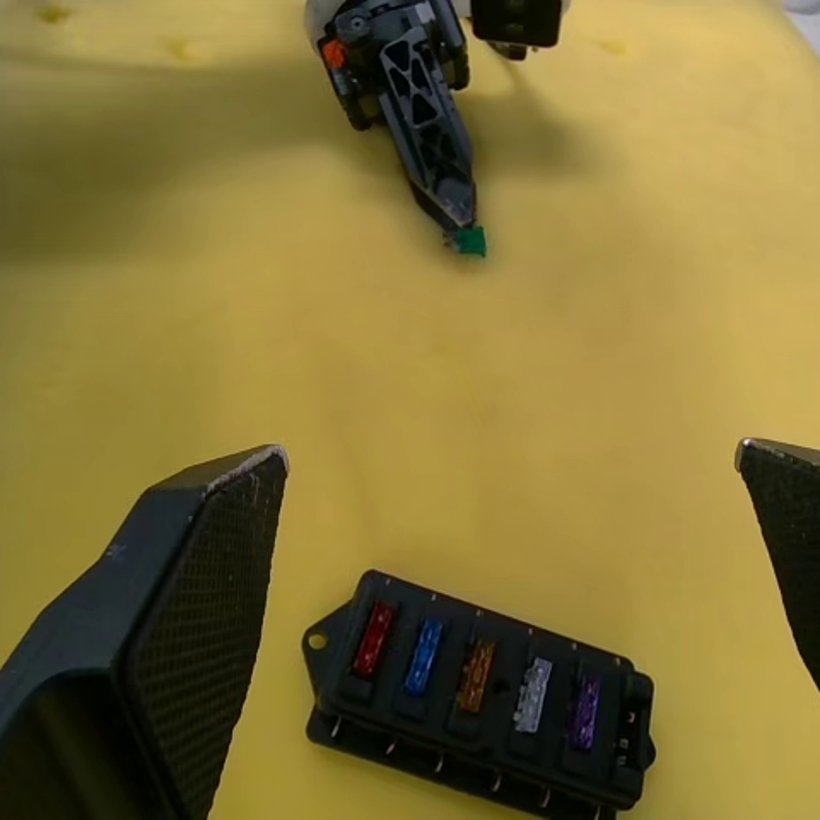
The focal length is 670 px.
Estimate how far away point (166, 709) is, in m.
0.063
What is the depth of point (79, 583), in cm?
6.4
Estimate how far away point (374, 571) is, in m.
0.201
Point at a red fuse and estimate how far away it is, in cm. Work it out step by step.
Pixel: (380, 622)
Edge pixels: (361, 675), (386, 604)
Size in pixels = sqrt((386 - 361)^2 + (675 - 604)^2) = 75 px
Actual size: about 2.0 cm
Distance = focal length * actual size / size in pixels = 670 * 2.0 / 75 = 17.9 cm
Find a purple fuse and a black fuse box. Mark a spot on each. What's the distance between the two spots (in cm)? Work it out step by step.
Purple fuse: pixel (581, 733), depth: about 18.0 cm
Black fuse box: pixel (438, 687), depth: about 18.0 cm
Offset in the image plane: about 4.1 cm
Depth offset = 18.0 - 18.0 = 0.0 cm
Straight-line distance = sqrt(offset in the image plane^2 + depth offset^2) = sqrt(4.1^2 + 0.0^2) = 4.1 cm
